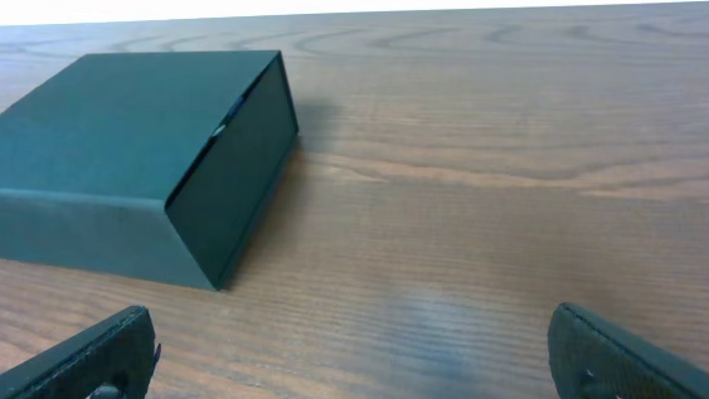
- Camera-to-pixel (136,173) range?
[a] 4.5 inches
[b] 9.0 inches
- b
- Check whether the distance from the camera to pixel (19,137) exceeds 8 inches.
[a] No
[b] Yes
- b
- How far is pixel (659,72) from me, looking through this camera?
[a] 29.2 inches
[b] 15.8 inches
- b
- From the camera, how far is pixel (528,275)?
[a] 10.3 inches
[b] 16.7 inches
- a
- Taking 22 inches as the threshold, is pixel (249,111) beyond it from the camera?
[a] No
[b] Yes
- a
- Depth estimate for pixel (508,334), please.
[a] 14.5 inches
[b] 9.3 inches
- b
